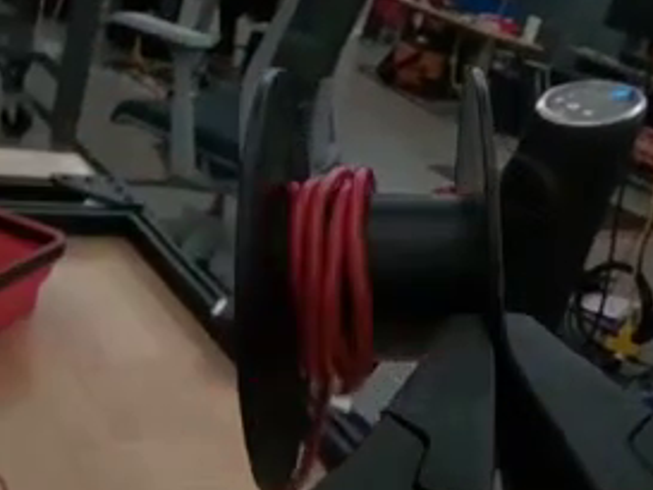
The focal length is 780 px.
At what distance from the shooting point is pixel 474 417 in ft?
0.24

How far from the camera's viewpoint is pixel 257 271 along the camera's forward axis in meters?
0.11

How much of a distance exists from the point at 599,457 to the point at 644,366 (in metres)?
2.43

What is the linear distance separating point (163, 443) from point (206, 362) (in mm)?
95

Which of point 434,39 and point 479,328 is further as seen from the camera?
point 434,39

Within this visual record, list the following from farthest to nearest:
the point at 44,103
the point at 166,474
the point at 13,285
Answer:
the point at 44,103 > the point at 13,285 > the point at 166,474

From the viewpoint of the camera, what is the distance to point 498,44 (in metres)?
4.96

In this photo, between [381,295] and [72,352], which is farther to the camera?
[72,352]

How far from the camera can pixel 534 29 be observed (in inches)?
190.92

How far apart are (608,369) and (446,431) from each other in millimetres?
2334

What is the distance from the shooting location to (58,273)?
0.59 meters

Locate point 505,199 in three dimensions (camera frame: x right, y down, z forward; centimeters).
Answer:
(22.0, -5.5, 92.9)

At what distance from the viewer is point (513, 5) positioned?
495.9 cm

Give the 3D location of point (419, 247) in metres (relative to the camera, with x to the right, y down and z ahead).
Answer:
(0.014, 0.000, 0.114)

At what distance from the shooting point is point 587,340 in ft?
7.46

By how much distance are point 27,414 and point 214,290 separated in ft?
0.58

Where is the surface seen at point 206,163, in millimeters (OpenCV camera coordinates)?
(-298, -209, 2027)

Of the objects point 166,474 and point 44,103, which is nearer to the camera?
point 166,474

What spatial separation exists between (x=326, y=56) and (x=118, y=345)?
1689 mm

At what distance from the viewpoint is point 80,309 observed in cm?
55.5

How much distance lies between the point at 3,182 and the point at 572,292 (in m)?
0.66

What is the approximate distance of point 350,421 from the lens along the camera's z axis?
47.9 centimetres

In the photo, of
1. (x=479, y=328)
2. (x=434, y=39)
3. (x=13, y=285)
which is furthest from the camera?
(x=434, y=39)
